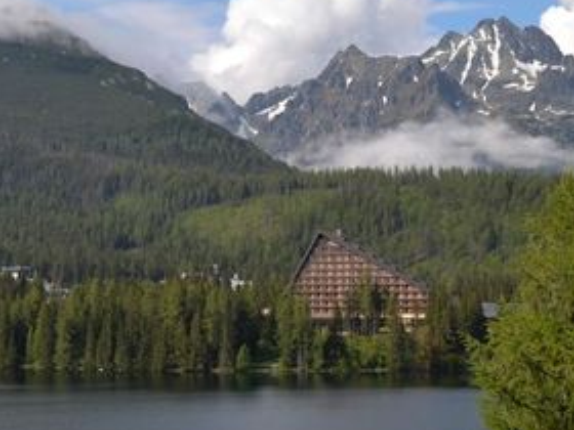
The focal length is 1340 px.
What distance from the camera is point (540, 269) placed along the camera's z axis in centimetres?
2046

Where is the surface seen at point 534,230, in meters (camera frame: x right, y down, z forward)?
(3.81, 0.24, 20.92)

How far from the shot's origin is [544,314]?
2042 cm

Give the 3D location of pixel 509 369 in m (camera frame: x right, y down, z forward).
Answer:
(3.26, 2.28, 19.81)

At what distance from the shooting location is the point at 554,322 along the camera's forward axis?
19.9m

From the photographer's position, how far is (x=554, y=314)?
2033cm

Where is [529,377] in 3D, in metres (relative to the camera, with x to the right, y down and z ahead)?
(3.54, 2.39, 19.73)

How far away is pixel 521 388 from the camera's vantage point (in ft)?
65.3

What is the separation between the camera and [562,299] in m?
20.3

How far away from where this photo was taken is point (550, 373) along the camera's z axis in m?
19.7

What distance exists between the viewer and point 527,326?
65.1 ft

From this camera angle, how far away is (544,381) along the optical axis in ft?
64.8
